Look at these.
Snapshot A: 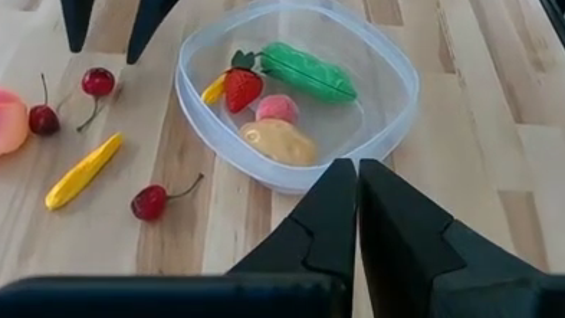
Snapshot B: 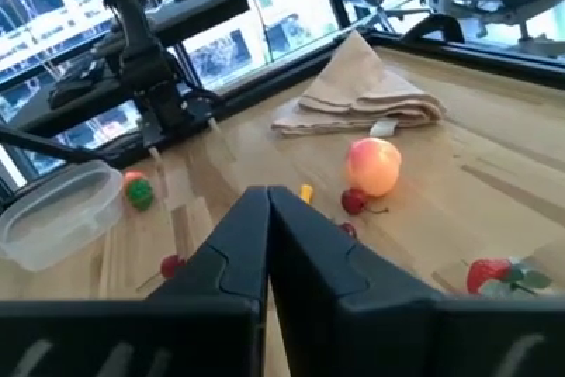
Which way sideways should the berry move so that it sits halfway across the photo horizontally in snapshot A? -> right
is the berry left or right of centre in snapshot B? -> right
